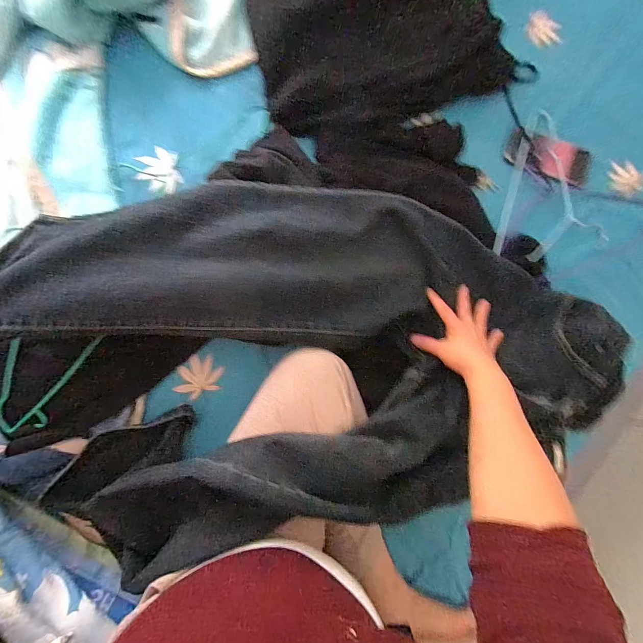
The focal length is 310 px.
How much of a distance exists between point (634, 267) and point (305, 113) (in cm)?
63.9

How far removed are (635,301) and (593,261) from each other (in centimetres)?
10.0

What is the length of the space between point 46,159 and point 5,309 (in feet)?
0.936

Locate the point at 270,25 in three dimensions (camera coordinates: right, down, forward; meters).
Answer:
(-0.085, -0.490, 0.518)

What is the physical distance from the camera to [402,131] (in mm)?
573

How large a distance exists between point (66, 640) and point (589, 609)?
0.535 meters

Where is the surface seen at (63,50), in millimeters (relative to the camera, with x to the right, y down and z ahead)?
(-428, -449, 519)

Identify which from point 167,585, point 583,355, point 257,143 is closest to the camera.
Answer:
point 167,585

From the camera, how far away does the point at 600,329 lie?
1.538 ft

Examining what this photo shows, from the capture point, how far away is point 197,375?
20.01 inches

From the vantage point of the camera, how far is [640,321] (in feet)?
1.890

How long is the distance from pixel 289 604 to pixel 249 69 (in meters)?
0.812

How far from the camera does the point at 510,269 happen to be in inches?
20.60

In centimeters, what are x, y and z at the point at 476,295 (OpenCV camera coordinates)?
(25.4, -4.2, 51.3)

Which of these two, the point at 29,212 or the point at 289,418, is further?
the point at 29,212

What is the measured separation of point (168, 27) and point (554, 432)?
916mm

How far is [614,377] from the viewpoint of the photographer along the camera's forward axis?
1.567ft

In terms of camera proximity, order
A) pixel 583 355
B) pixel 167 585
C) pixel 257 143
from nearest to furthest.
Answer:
1. pixel 167 585
2. pixel 583 355
3. pixel 257 143

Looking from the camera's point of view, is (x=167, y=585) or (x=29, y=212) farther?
(x=29, y=212)

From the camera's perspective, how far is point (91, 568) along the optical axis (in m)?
0.445

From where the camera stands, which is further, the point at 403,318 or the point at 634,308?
the point at 634,308

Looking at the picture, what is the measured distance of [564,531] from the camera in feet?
0.824

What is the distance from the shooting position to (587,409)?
0.492 meters
